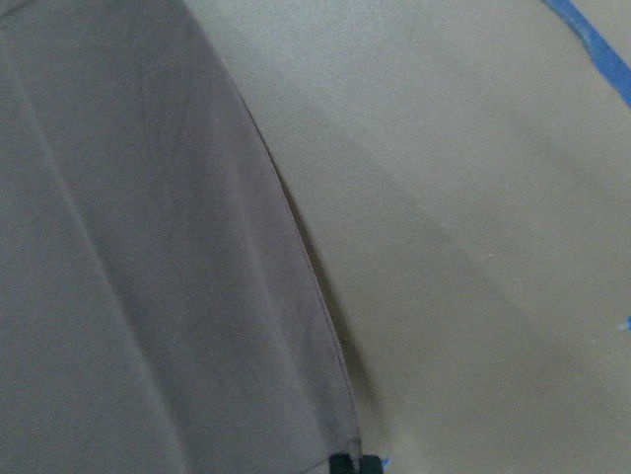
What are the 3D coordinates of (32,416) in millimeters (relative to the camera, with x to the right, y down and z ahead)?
(-158, 100, 251)

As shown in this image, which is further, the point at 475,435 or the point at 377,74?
the point at 377,74

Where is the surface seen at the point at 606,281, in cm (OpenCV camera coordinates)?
(12.0, 1.9, 18.8)

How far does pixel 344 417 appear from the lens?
0.197 m

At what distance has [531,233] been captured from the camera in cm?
19.6

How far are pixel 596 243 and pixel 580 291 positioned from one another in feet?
0.070

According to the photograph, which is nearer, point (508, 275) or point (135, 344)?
point (508, 275)

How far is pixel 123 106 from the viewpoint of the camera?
0.833ft

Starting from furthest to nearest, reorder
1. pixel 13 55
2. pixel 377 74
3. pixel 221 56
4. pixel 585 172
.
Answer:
1. pixel 13 55
2. pixel 221 56
3. pixel 377 74
4. pixel 585 172

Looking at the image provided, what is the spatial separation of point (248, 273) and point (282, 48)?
0.378 feet

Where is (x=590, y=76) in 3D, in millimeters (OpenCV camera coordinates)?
(118, -68, 196)

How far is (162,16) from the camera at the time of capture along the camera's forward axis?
0.831 feet

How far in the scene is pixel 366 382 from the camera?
8.20 inches

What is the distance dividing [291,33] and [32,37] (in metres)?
0.164

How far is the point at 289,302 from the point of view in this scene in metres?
0.217

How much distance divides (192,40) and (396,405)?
0.213 metres

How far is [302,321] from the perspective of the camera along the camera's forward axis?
214 mm

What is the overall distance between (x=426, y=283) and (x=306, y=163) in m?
0.081

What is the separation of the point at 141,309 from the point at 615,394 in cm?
22.2

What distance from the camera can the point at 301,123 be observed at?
0.744 feet

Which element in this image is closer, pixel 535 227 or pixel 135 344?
pixel 535 227

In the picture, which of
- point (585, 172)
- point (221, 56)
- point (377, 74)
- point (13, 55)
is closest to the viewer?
point (585, 172)

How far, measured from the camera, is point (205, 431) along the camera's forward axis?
22.5 cm
